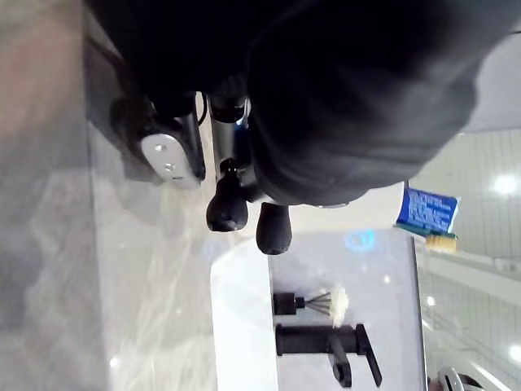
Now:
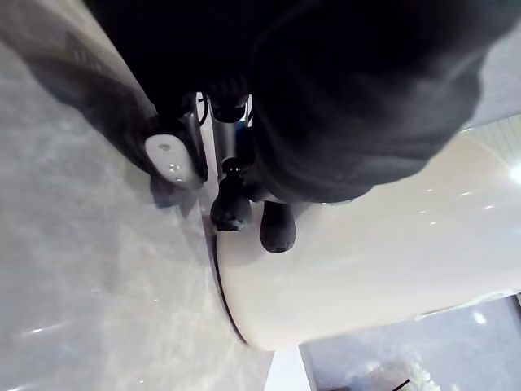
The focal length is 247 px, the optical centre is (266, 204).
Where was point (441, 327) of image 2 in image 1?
[362, 267]
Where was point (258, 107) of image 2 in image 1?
on the gripper
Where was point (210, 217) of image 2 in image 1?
on the gripper
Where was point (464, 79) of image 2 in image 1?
on the gripper
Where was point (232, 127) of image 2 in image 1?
on the gripper
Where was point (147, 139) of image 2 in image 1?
on the gripper
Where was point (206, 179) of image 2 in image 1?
on the gripper
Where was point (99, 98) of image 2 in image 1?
on the gripper
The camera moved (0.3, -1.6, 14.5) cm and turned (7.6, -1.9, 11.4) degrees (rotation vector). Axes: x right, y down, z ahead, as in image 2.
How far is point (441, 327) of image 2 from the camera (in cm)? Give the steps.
Same point in image 1: (362, 267)
Lens distortion: small
With the camera's turn undone = (362, 267) rotated by (-7.6, 1.9, -11.4) degrees = (390, 282)
Shift in x = 390 − 441 = -51 px
Pixels from centre = 390 − 266 = 124 px
Depth = (focal length × move right − pixels from centre × move ahead) ÷ shift = (247 × 0.3 − 124 × 14.5) ÷ (-51) = (74.1 − 1798) ÷ (-51) = -1723.9 ÷ (-51) = 33.8 cm
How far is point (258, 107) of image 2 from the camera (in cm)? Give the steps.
Same point in image 1: it moves with the camera, so can't triangulate
Depth by eye ≈ 5.5 cm
